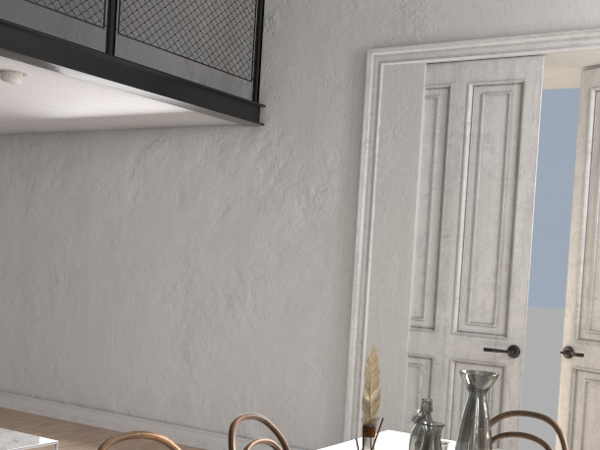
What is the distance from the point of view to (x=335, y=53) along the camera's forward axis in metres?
6.21

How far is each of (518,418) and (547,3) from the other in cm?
255

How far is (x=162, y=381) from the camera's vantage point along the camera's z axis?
687cm

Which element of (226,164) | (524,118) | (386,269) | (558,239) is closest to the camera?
(524,118)

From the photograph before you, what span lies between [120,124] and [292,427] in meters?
2.74

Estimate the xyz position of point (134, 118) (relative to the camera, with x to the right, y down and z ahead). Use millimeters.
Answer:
(-1237, -791, 6641)

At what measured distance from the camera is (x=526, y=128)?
17.8ft

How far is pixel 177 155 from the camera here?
6933mm

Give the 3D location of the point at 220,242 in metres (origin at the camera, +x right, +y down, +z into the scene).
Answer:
(-0.60, 0.14, 6.65)

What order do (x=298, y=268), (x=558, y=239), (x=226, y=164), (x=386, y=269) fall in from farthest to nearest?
(x=558, y=239), (x=226, y=164), (x=298, y=268), (x=386, y=269)

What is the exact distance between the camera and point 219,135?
6723mm

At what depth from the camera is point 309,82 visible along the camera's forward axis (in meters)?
6.31

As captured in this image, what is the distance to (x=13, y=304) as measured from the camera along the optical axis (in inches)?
310

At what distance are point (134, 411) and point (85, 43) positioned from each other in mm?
3123

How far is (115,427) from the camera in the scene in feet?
23.2

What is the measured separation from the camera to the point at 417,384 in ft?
18.8

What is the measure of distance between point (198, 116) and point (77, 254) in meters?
1.91

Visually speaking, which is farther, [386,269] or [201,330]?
[201,330]

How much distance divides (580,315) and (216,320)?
2670 mm

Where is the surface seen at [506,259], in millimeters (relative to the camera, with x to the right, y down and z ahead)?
(1298, 216, 5457)

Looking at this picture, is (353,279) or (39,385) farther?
(39,385)

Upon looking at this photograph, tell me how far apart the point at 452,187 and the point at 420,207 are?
0.27 metres

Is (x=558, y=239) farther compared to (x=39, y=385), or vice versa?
(x=558, y=239)
